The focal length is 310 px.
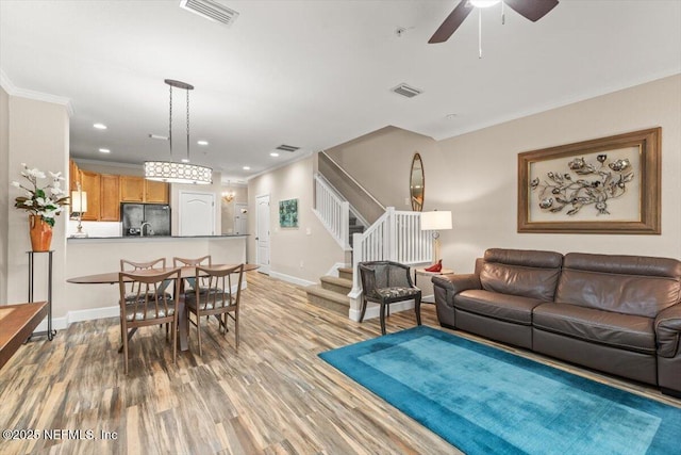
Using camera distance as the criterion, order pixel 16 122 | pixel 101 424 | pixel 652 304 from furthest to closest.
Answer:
1. pixel 16 122
2. pixel 652 304
3. pixel 101 424

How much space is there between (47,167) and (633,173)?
6619mm

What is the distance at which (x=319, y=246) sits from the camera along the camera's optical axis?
20.6ft

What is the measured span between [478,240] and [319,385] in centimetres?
328

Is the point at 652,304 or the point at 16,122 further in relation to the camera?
the point at 16,122

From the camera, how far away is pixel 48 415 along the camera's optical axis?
2.17 m

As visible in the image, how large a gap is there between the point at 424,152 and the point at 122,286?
4776 mm

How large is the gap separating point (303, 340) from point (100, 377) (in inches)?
74.2

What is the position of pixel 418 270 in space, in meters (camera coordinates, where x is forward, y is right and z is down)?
(4.62, 1.16, 0.63)

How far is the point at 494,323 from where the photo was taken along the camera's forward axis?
11.3 feet

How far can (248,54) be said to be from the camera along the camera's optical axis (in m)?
2.77

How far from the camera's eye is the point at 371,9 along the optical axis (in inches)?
86.0

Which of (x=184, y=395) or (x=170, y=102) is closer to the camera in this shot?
(x=184, y=395)

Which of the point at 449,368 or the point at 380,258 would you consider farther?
the point at 380,258

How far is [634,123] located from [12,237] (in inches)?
273

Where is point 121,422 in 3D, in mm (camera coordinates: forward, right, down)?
(2094, -1470, 1309)

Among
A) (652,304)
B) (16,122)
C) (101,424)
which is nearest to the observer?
(101,424)

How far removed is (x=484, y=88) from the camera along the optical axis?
347cm

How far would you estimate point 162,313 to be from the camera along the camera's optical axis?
3006mm

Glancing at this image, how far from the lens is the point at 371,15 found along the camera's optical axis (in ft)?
7.39

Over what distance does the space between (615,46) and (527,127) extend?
1.52 metres

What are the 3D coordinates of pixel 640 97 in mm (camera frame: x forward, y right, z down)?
(3254, 3129, -1356)

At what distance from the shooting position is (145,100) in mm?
3756
